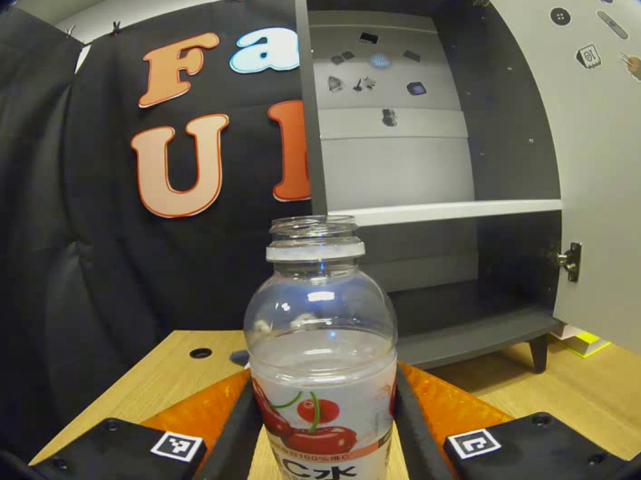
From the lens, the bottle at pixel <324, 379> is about 9.5 centimeters away.
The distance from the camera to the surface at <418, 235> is 60.2 centimeters.
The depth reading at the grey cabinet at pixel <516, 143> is 40.6 centimeters.
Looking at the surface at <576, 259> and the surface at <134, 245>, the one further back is the surface at <134, 245>.
